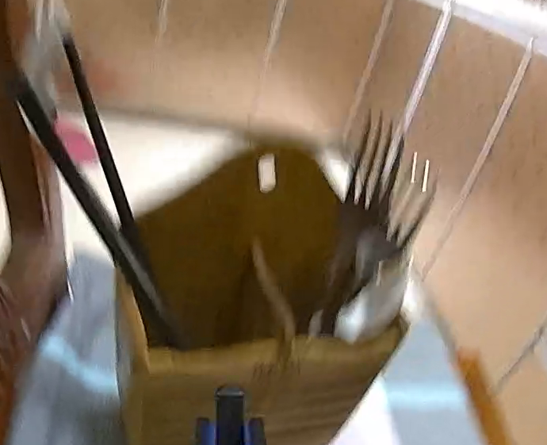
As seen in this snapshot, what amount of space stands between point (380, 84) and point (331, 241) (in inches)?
58.76

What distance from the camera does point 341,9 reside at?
5.367ft

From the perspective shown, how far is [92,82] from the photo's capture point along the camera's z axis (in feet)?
5.484

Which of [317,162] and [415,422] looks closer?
[317,162]

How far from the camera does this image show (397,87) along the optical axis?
5.016 feet

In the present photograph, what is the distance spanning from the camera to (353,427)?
1.111ft

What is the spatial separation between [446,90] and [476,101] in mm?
150

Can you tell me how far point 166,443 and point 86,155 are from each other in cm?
130.0

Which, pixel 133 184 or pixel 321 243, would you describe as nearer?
pixel 321 243

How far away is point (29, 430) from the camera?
26.2 centimetres

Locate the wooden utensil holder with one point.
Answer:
(250, 382)

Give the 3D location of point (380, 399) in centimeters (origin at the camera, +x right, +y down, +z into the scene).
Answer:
(8.8, 13.8, 36.4)

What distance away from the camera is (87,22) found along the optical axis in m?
1.541

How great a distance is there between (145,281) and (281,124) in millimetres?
1684

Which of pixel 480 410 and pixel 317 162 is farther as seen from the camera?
pixel 480 410

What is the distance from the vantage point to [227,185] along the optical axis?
0.885 feet

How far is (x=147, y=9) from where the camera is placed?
5.094 feet

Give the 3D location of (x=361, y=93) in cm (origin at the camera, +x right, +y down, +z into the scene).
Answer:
(34.0, -50.5, 182.5)
